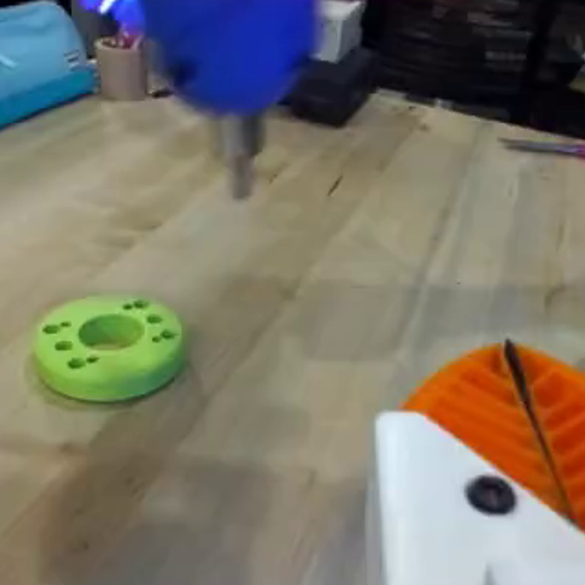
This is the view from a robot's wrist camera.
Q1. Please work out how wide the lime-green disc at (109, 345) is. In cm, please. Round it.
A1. 9cm

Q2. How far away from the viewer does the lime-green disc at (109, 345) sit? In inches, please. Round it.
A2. 17in

